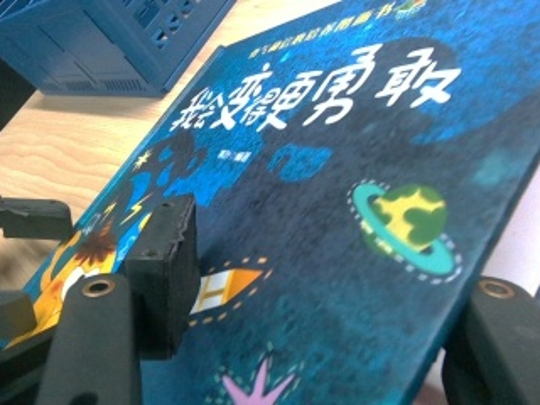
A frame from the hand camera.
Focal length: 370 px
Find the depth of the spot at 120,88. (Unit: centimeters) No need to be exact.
30 cm or so.

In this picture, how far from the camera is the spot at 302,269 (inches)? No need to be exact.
Estimated at 3 in.

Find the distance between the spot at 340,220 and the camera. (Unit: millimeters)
It's 84 mm away.

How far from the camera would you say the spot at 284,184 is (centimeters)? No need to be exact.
Roughly 11 cm.

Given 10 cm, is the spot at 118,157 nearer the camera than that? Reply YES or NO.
NO.

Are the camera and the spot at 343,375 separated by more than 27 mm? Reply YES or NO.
YES.

